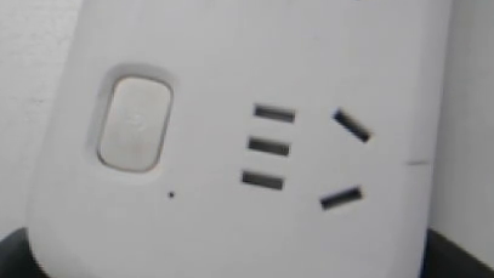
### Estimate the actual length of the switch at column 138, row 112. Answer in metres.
0.015

